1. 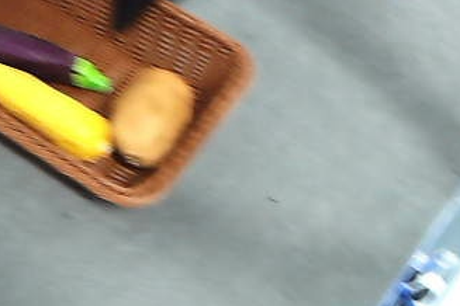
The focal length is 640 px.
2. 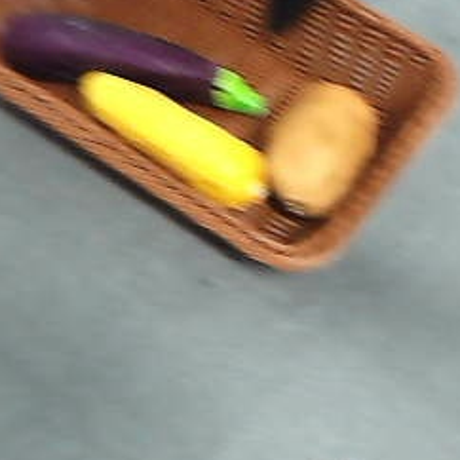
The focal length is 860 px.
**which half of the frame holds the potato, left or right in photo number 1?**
Left.

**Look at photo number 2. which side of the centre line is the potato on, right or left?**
Right.

